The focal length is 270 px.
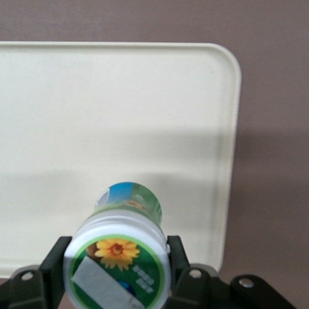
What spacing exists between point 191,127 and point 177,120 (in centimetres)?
1.7

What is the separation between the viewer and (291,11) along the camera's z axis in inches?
10.61

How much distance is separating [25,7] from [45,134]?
127 millimetres

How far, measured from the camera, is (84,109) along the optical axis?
284mm

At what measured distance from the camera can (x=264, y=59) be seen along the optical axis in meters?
0.280

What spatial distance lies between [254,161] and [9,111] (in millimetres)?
270

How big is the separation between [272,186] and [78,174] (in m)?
0.218

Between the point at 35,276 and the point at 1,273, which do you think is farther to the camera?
the point at 1,273

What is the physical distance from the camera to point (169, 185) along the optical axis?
12.16 inches

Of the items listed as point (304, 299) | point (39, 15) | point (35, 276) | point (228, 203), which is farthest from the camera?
point (304, 299)

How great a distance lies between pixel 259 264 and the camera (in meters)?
0.340

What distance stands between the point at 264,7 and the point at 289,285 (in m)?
0.320

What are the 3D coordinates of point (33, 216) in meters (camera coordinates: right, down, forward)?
(-0.142, 0.073, 0.313)

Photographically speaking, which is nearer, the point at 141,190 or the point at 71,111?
the point at 141,190

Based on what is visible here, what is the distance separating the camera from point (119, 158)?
29.9 cm

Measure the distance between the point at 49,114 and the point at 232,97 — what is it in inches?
7.58

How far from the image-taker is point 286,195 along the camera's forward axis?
318 millimetres

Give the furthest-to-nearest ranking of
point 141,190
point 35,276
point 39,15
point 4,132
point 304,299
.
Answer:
point 304,299
point 4,132
point 39,15
point 141,190
point 35,276

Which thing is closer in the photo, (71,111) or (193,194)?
(71,111)

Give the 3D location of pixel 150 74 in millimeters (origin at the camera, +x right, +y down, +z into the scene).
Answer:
(-4, -81, 278)

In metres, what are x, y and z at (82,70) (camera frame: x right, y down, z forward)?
(-0.074, -0.086, 0.275)

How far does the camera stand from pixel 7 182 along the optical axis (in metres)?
0.301

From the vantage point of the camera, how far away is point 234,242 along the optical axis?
1.088ft
